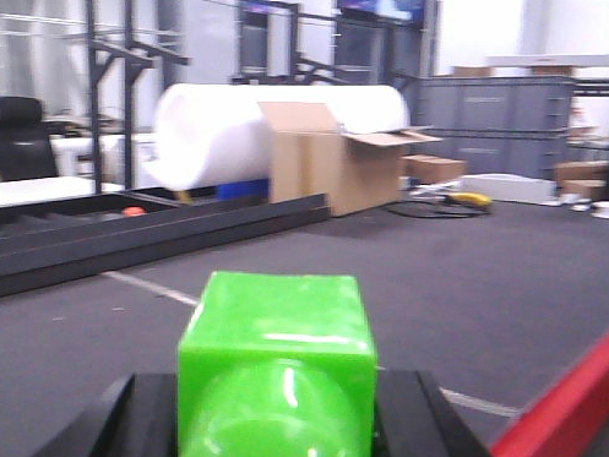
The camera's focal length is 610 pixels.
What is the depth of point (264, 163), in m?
2.01
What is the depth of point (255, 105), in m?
1.95
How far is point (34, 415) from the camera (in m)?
0.73
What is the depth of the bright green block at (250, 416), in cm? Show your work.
Actual span ~ 3.2 cm
Opposite edges: (179, 413), (371, 423)
Span in the image = sqrt((371 - 179)**2 + (423 - 413)**2) = 192 px
Distance from the camera = focal length * actual span / span in the image = 610 * 3.2 / 192 = 10.2 cm
